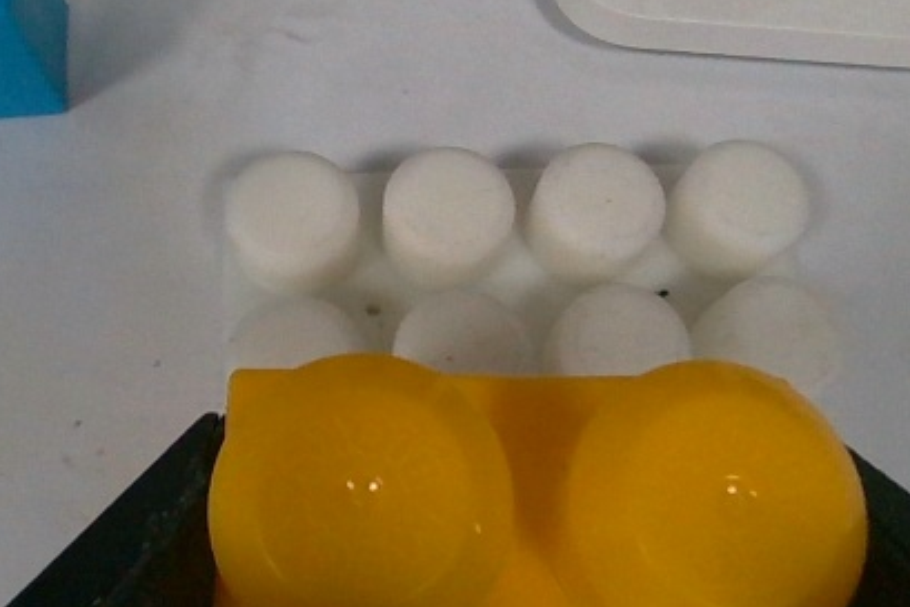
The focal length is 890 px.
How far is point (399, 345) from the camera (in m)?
0.168
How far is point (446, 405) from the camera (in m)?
0.079
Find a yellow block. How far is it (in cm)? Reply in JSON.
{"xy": [664, 521], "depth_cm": 7.5}
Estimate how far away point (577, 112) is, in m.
0.221
